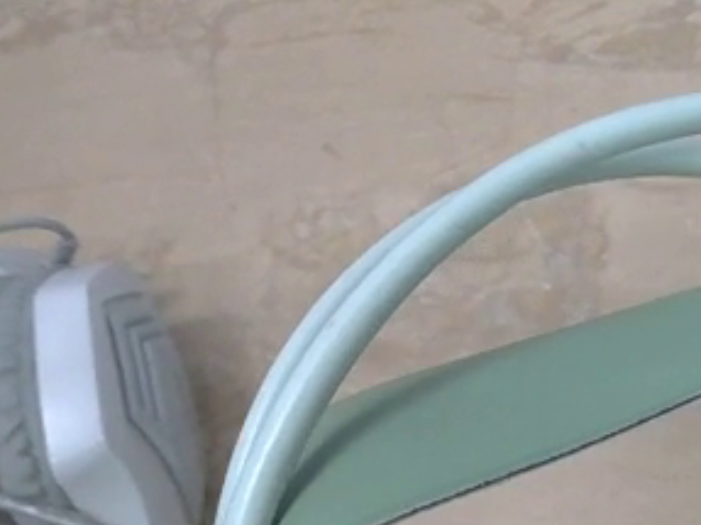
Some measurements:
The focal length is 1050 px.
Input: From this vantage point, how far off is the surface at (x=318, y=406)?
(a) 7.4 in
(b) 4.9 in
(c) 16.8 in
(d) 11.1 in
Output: b
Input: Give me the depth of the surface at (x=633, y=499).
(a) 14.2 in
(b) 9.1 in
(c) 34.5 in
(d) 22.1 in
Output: a
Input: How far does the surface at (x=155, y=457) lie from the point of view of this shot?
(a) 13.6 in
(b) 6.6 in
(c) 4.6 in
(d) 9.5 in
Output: a
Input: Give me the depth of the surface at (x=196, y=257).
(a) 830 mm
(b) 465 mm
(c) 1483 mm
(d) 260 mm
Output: b
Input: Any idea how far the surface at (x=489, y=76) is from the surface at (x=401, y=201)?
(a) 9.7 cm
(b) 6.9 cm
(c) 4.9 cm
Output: b
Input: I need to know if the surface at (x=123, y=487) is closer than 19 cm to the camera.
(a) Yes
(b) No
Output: b
